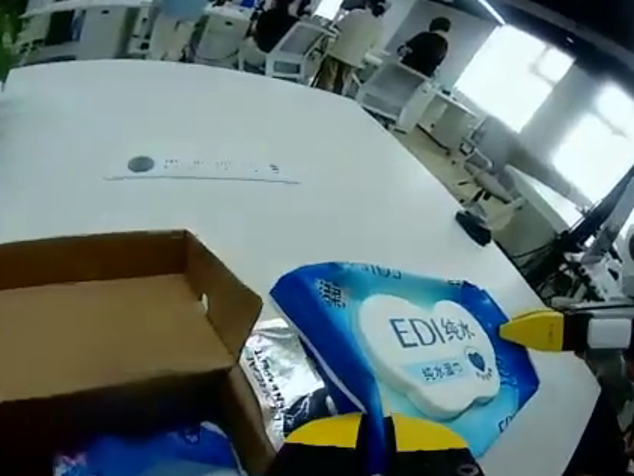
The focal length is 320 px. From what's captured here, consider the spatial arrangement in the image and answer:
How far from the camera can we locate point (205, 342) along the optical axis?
17.4 centimetres

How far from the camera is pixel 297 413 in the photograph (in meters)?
0.228

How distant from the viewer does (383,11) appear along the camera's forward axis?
2.418 m

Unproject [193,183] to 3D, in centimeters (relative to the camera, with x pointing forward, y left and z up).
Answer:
(40.1, 16.8, 7.5)

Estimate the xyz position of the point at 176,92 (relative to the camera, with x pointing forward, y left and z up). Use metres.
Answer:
(0.599, 0.320, 0.319)

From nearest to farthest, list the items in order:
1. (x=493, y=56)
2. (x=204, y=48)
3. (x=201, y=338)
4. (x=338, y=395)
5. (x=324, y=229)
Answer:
(x=338, y=395), (x=201, y=338), (x=324, y=229), (x=204, y=48), (x=493, y=56)

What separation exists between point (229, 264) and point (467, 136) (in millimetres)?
4478

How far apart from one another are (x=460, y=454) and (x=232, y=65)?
2.940 meters

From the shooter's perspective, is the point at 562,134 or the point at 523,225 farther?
the point at 562,134

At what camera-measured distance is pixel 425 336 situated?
0.486 ft

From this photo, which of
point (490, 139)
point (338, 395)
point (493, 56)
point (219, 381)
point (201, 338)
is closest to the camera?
point (338, 395)

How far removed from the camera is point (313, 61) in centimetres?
289.7

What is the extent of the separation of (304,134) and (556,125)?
14.119ft

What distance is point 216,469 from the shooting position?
13.7 centimetres

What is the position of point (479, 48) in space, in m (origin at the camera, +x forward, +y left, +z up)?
(4.029, -2.443, 3.210)

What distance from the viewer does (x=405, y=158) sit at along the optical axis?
81.2cm

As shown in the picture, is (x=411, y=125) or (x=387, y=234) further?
(x=411, y=125)

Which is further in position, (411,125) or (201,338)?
(411,125)

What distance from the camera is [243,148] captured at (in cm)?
51.5

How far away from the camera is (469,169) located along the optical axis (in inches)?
102.32

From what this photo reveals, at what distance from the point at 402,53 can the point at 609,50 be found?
2.604 metres

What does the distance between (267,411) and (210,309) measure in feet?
0.307

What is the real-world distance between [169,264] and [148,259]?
0.83 inches
